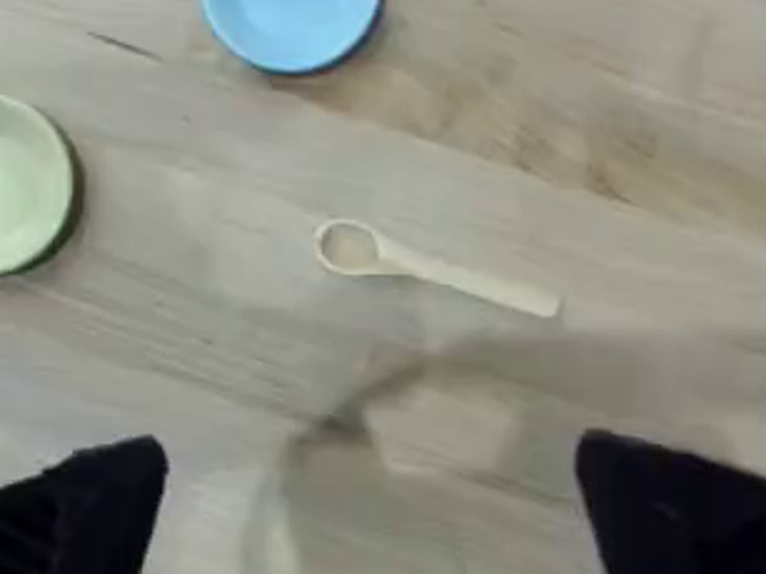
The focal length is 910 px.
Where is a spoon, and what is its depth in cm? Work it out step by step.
Location: (360, 253)
Endpoints: (318, 238), (552, 316)
Span in the image = sqrt((552 - 318)**2 + (316 - 238)**2) = 247 px
Physical span ~ 10.9 cm
Distance = focal length * physical span / span in the image = 910 * 10.9 / 247 = 40.2 cm
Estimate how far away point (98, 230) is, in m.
0.411
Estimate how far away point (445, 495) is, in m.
0.406
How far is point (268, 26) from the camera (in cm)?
40.0
